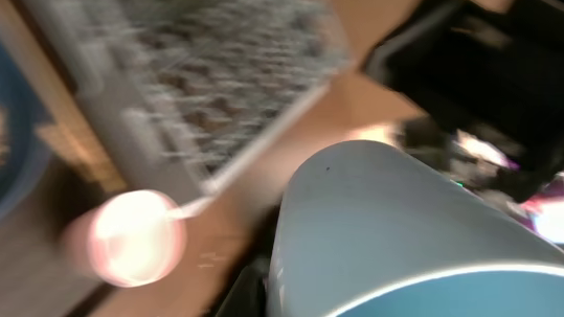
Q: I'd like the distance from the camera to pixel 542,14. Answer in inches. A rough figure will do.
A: approximately 8 inches
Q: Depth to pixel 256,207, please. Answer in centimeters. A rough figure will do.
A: approximately 53 centimeters
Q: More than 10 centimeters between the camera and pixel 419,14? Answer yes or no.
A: yes
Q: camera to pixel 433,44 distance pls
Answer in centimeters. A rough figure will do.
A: approximately 22 centimeters
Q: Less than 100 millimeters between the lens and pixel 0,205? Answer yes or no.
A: no
